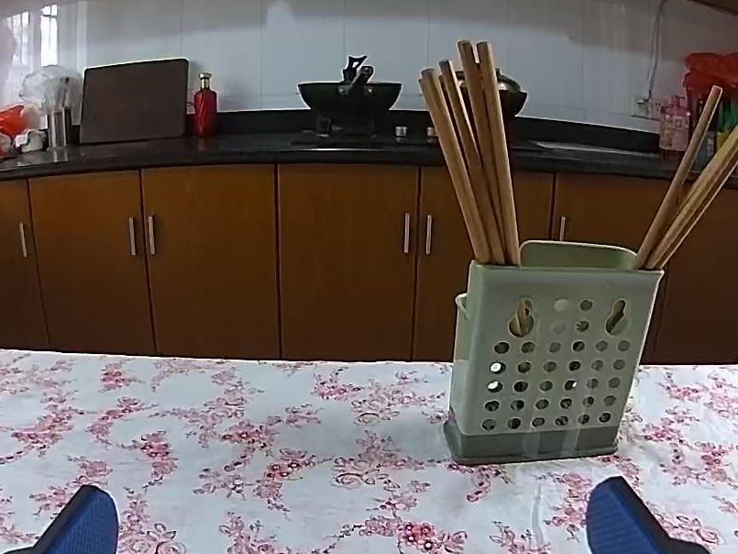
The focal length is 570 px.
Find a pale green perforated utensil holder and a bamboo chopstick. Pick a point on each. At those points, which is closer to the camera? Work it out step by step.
Pale green perforated utensil holder: pixel (545, 388), depth ≈ 34.8 cm
Bamboo chopstick: pixel (434, 94), depth ≈ 25.3 cm
Compare the depths: 25.3 < 34.8
Answer: bamboo chopstick
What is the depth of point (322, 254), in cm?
146.1
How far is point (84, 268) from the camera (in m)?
1.462
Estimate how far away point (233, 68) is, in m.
1.783
